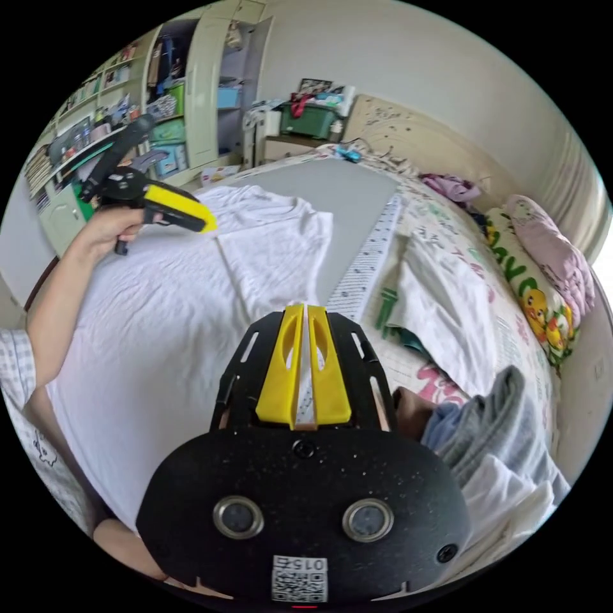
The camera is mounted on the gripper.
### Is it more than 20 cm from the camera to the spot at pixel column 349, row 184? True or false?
True.

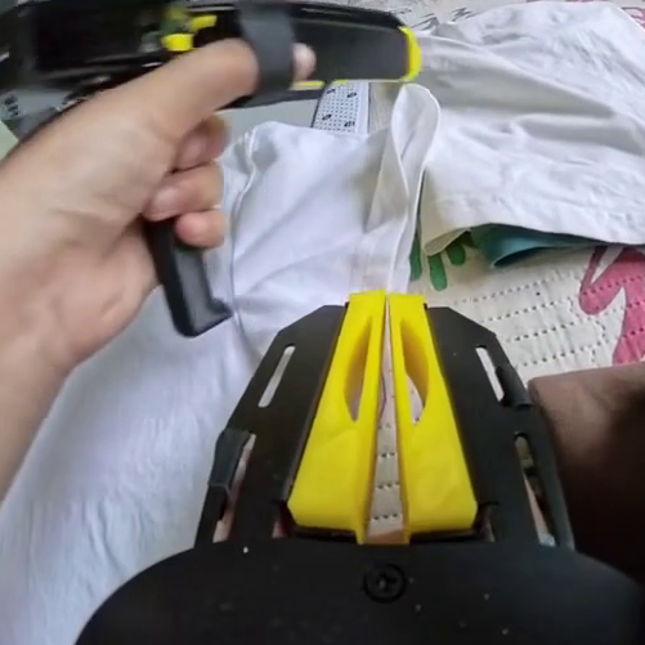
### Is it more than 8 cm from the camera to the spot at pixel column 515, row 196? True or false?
True.

